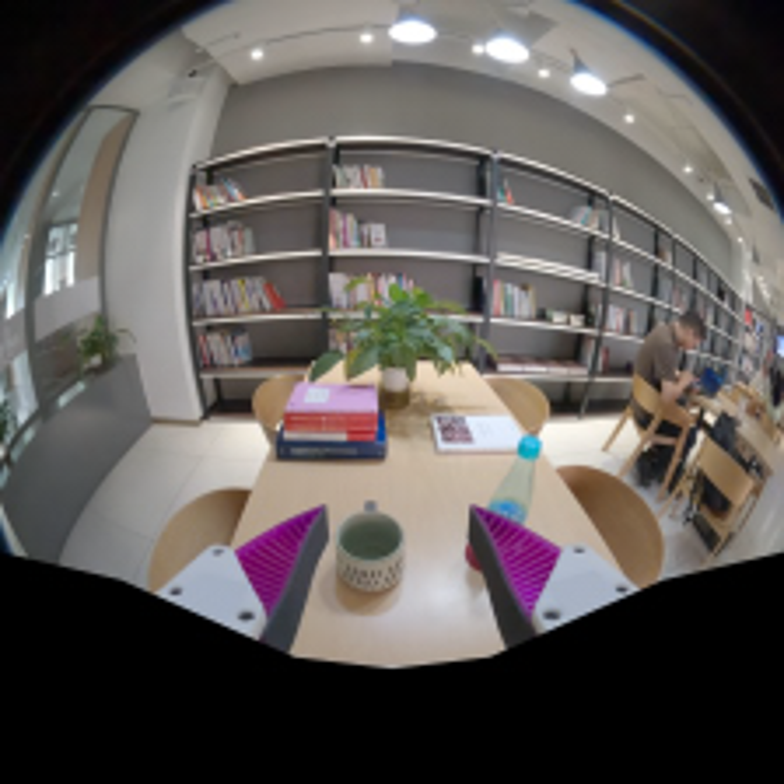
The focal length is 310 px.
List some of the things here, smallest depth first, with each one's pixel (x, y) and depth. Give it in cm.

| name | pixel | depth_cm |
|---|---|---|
| clear plastic bottle | [512, 498] | 36.9 |
| ceramic mug | [369, 547] | 45.1 |
| wooden chair | [211, 519] | 54.7 |
| pink book | [316, 407] | 65.6 |
| blue book | [285, 449] | 65.7 |
| white book | [453, 432] | 77.1 |
| green potted plant | [400, 330] | 77.3 |
| wooden chair | [267, 404] | 101.7 |
| wooden chair | [530, 407] | 113.4 |
| wooden chair | [649, 400] | 129.2 |

